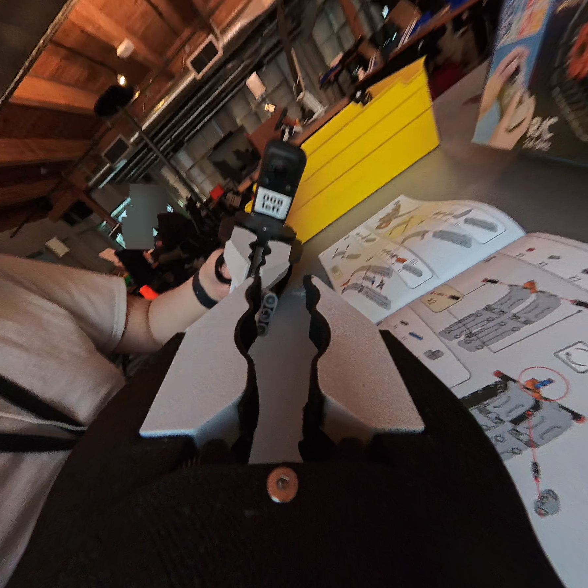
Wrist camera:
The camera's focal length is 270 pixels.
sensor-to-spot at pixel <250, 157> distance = 127.2 in
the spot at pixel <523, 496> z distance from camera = 3.7 in
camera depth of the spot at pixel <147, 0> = 149.2 in
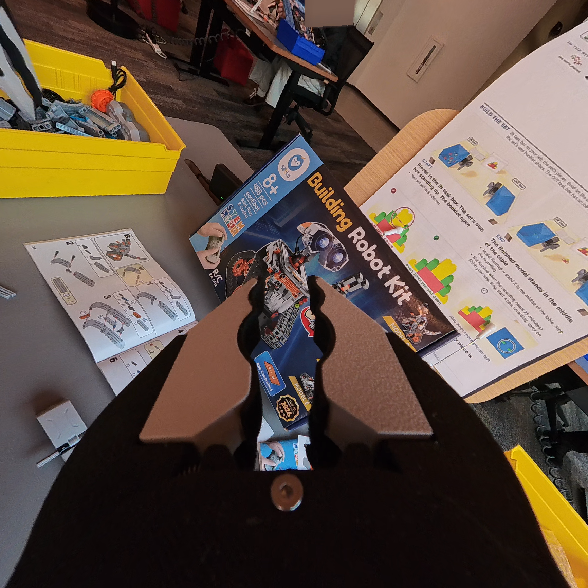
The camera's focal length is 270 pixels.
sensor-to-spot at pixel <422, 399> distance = 2.8 in
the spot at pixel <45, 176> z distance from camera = 14.0 in
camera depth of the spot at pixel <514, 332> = 12.7 in
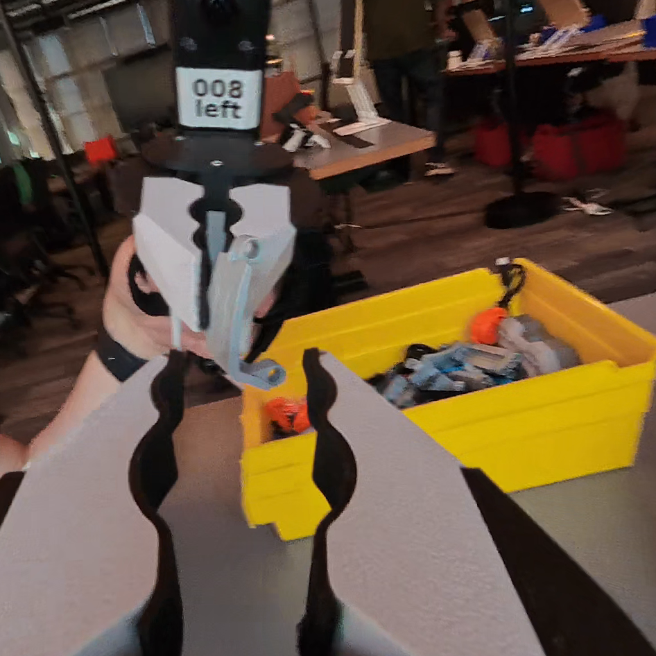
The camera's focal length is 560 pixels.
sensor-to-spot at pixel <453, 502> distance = 3.5 in
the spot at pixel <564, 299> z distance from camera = 19.7 in
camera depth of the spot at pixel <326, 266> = 70.8 in
